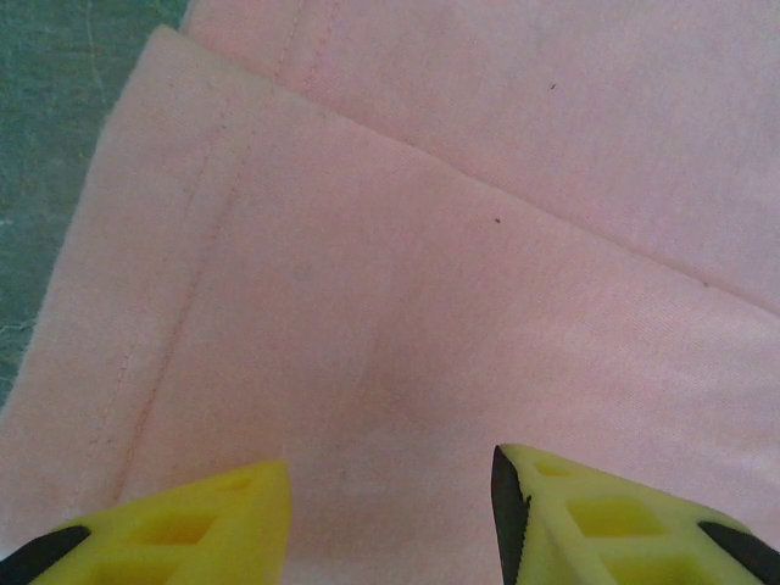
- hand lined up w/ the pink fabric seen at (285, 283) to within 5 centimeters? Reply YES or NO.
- YES
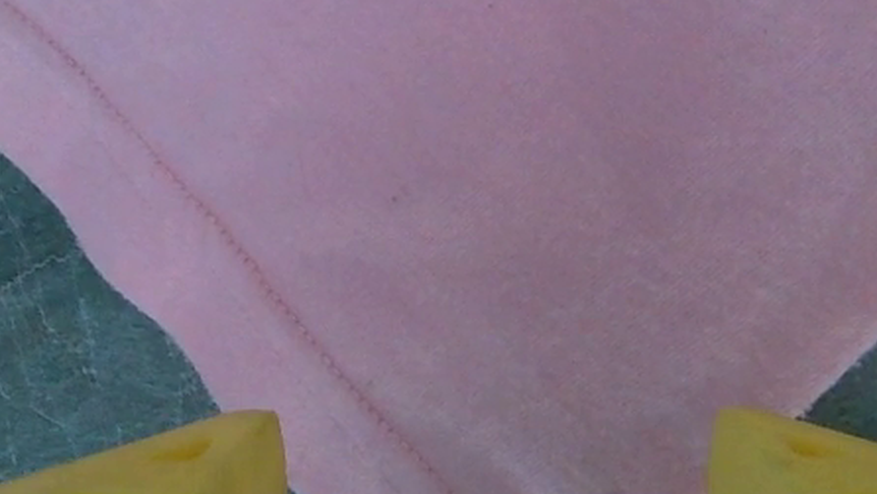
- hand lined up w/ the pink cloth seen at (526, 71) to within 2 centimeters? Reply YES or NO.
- NO
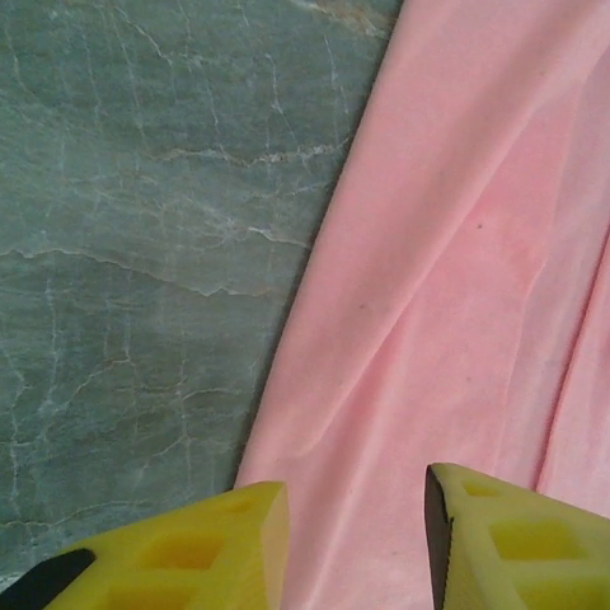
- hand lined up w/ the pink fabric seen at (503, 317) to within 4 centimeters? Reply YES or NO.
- NO
